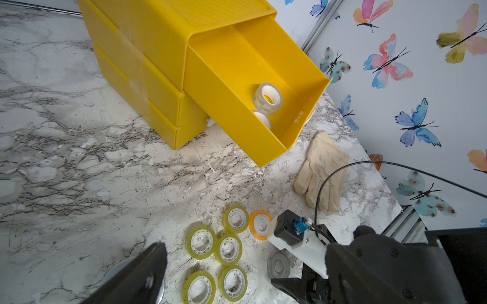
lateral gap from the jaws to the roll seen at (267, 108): 34mm right.
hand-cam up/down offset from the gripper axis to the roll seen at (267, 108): 31mm up.
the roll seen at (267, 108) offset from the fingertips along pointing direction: 197mm.
